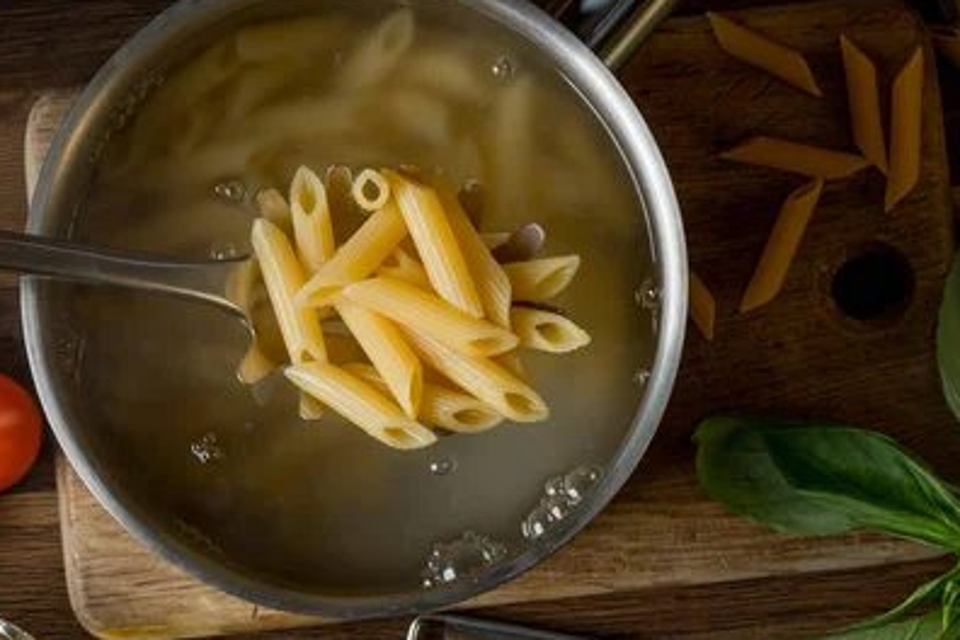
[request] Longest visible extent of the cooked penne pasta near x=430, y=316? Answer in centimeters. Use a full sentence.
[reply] The estimated length of the cooked penne pasta near x=430, y=316 is 4.6 cm.
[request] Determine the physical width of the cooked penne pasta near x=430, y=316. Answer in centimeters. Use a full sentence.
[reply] To fit around the cooked penne pasta near x=430, y=316, the fingers should spread 1.0 cm.
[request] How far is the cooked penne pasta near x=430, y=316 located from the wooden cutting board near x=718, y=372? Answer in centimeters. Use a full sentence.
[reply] The cooked penne pasta near x=430, y=316 and the wooden cutting board near x=718, y=372 sit about 11.2 cm from each other.
